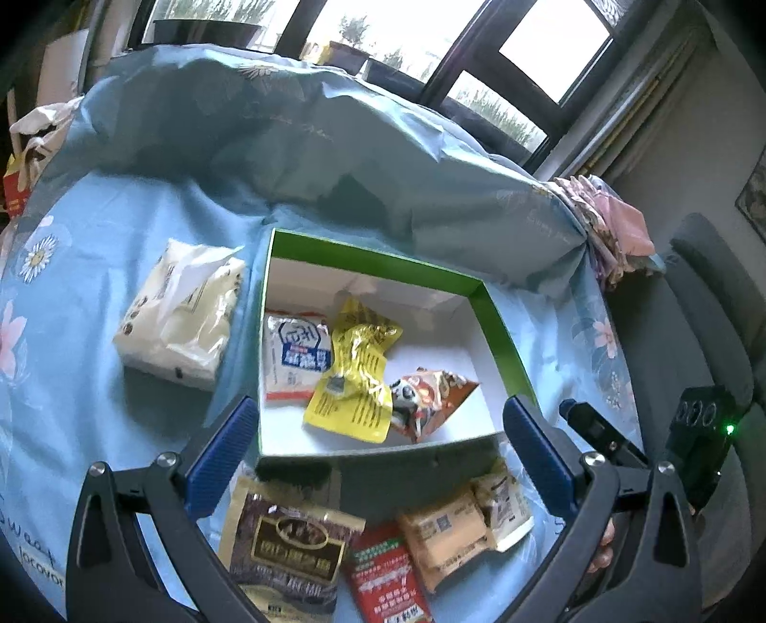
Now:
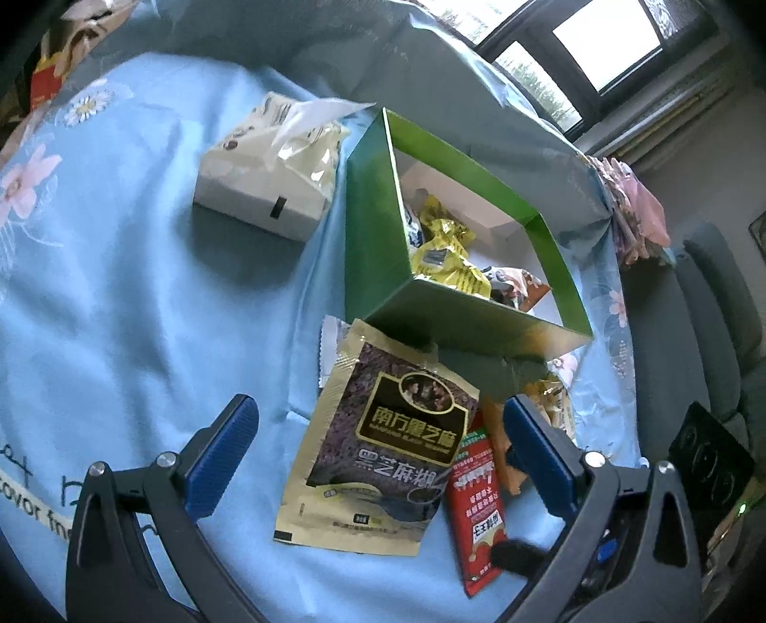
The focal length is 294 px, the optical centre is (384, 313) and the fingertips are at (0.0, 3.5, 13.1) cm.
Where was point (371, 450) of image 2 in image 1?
[266, 567]
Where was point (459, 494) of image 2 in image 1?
[365, 596]
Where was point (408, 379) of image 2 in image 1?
[283, 522]
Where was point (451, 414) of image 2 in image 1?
[324, 548]
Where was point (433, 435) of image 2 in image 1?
[311, 562]
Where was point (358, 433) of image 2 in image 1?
[253, 556]
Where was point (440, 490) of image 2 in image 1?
[330, 598]
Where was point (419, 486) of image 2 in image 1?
[310, 594]
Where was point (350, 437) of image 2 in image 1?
[248, 558]
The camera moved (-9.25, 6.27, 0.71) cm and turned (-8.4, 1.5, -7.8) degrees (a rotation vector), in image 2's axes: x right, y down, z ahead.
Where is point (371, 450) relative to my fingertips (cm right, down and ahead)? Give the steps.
Same point in image 1: (266, 567)
Lens distortion: too large to triangulate
Depth ≈ 13.3 cm
Right of the camera ≈ -0.6 cm
Down from the camera ≈ 6.7 cm
From the fingertips = (right, down, depth) - fingertips = (-0.6, 6.7, 13.3) - (0.0, 3.5, 13.1) = (-0.6, 3.2, 0.2) cm
Would the fingertips close on that exact spot? no
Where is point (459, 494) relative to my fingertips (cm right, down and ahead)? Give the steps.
Same point in image 1: (365, 596)
Lens distortion: too large to triangulate
Depth ≈ 15.7 cm
Right of the camera ≈ 4.8 cm
Down from the camera ≈ 11.6 cm
From the fingertips = (right, down, depth) - fingertips = (4.8, 11.6, 15.7) - (0.0, 3.5, 13.1) = (4.8, 8.1, 2.6) cm
Would the fingertips close on that exact spot? no
